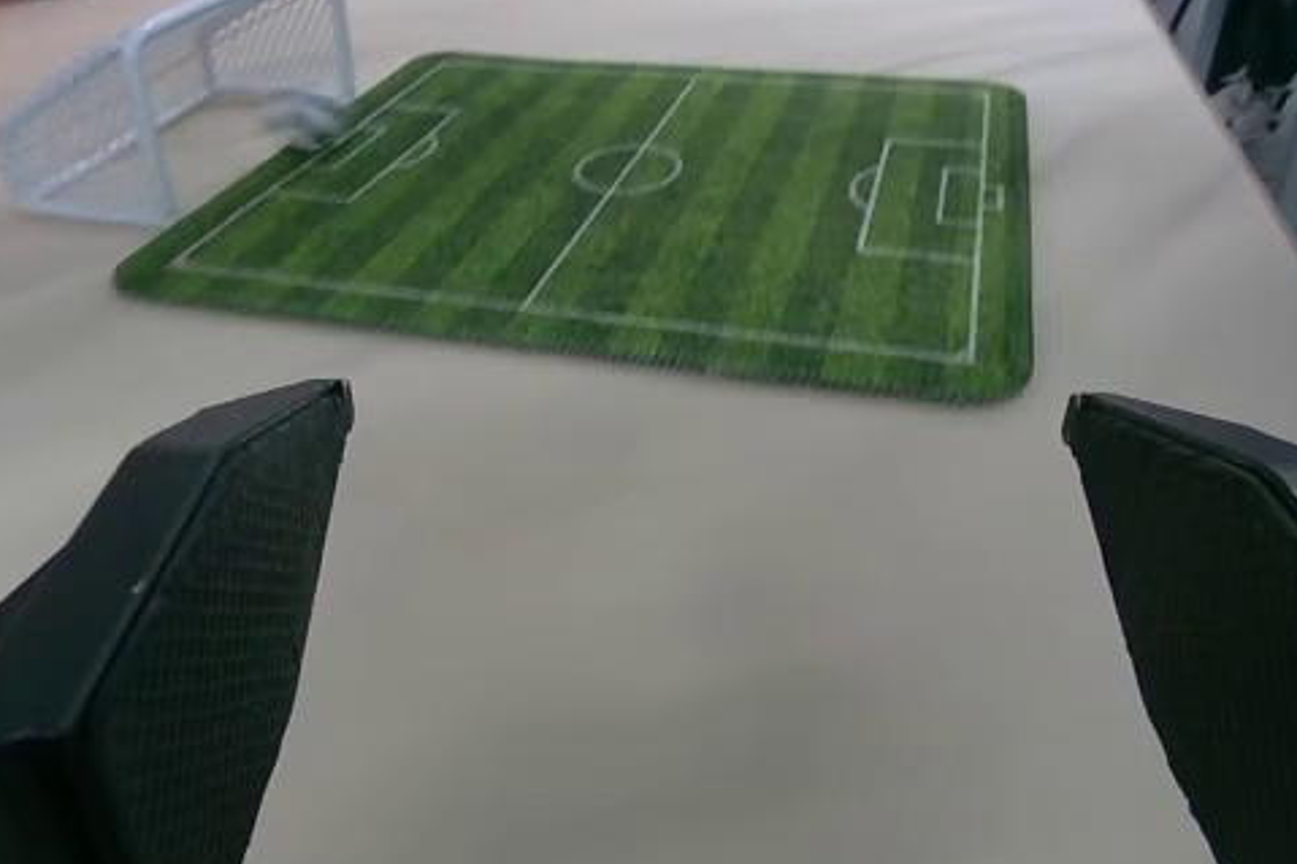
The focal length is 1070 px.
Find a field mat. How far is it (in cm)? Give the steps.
Location: (637, 223)
Opposite edges: (241, 176), (1031, 248)
Span in the image = √((1031 - 241)² + (248 - 176)²) = 793 px
Real span ≈ 22.9 cm
Depth = focal length × real span / span in the image = 1070 × 22.9 / 793 = 30.9 cm
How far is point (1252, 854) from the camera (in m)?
0.07
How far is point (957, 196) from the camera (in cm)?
29.1
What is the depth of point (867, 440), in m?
0.21
